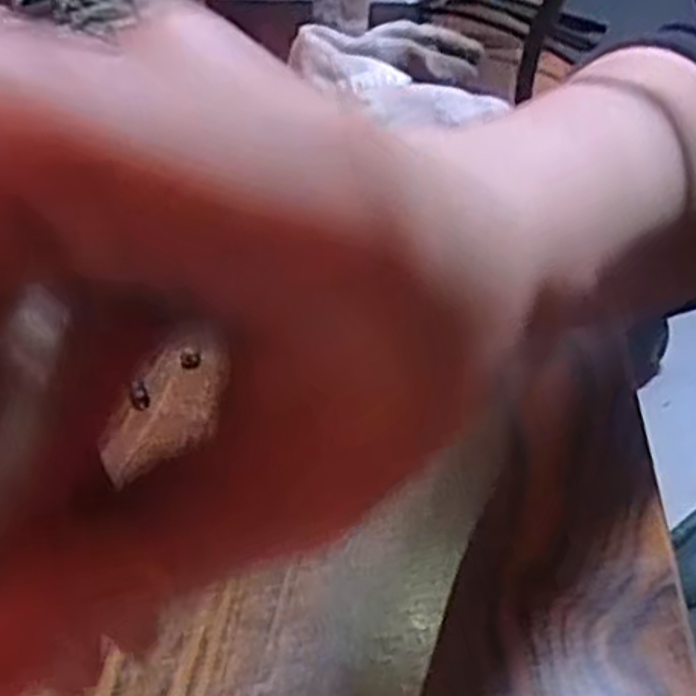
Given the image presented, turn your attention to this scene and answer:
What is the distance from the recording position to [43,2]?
2.151ft

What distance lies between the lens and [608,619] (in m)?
0.268

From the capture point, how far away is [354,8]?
0.555 metres

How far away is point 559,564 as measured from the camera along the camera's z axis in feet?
0.927

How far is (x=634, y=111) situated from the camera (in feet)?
0.825

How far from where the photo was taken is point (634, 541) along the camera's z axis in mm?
290

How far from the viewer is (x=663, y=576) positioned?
0.916ft

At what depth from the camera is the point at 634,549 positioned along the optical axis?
0.287 meters
